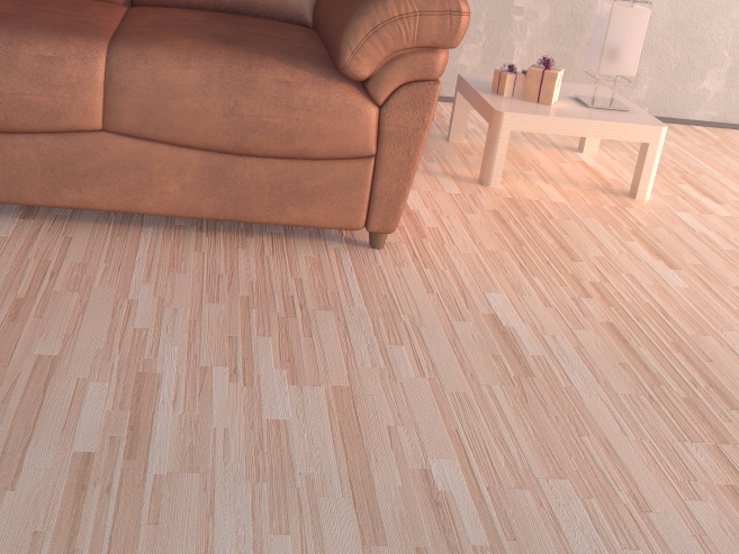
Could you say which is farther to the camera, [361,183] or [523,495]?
[361,183]

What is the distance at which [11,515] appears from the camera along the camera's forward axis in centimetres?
136

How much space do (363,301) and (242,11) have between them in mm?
1037

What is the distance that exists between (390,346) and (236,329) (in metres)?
0.31

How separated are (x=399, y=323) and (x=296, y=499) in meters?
0.68

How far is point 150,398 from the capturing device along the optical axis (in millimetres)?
1694

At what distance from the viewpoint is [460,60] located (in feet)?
13.4

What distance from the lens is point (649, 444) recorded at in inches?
70.9

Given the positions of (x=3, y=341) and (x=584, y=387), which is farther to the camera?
(x=584, y=387)

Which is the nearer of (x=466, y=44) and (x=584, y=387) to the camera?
(x=584, y=387)

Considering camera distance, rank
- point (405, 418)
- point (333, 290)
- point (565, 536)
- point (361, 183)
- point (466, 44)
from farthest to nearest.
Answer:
point (466, 44)
point (361, 183)
point (333, 290)
point (405, 418)
point (565, 536)

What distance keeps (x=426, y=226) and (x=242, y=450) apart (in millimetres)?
1221

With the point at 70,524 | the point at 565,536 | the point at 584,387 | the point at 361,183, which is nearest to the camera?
the point at 70,524

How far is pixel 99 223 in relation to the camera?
2388 millimetres

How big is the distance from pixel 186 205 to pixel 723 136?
2671 millimetres

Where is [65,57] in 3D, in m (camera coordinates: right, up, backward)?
(-0.67, 0.49, -2.16)

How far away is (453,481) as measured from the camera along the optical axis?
1.60 meters

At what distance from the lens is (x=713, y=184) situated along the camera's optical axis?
3.46 m

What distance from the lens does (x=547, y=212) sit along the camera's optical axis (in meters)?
2.93

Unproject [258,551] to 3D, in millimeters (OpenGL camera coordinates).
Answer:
(-153, -377, -1377)

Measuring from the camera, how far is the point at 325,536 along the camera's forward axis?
1429 mm

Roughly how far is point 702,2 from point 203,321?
2972 millimetres

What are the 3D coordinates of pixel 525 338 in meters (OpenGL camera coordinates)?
(0.33, -0.13, -2.13)
